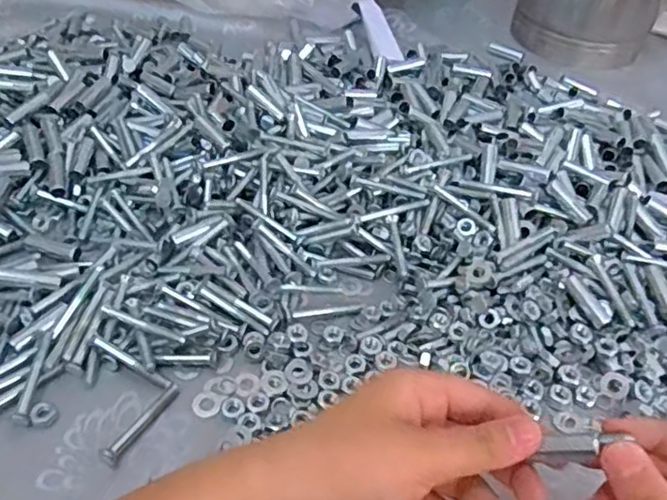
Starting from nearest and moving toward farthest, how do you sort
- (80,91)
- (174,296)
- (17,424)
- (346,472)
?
(346,472) → (17,424) → (174,296) → (80,91)

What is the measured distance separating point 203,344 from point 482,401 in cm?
17.9

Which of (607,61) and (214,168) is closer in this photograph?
(214,168)

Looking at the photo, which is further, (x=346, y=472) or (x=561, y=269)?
(x=561, y=269)

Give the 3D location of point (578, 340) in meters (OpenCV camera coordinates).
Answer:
(0.156, 0.057, 0.407)

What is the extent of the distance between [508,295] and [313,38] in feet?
1.278

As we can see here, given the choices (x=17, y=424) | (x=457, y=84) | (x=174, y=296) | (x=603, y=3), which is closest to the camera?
(x=17, y=424)

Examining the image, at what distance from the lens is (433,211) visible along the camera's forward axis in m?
0.460

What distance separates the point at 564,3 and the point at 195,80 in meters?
0.412

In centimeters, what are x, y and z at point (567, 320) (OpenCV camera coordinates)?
(15.1, 4.6, 41.3)

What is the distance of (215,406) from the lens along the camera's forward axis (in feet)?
1.186

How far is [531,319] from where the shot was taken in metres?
0.414

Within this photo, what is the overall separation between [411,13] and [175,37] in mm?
287

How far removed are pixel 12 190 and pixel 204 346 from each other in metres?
0.197

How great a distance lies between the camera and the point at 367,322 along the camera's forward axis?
412mm

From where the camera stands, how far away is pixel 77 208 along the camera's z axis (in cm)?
46.0

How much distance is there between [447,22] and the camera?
0.760m

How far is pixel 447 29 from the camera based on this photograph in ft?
2.453

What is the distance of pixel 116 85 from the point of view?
548mm

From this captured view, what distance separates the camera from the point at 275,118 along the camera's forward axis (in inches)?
20.20

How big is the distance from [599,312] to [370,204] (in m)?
0.174

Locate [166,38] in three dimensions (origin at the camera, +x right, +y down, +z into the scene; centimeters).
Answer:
(-17.5, -22.1, 65.7)

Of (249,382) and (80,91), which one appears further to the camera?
(80,91)
